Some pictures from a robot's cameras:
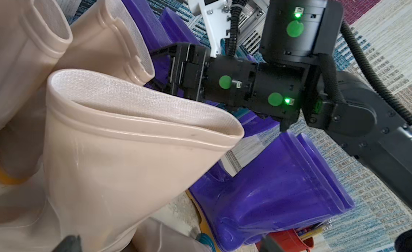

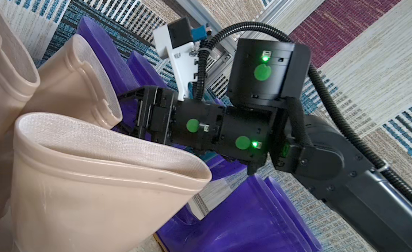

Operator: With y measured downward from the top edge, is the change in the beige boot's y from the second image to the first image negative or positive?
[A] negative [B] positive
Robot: [A]
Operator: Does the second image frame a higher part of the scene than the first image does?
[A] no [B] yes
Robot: [B]
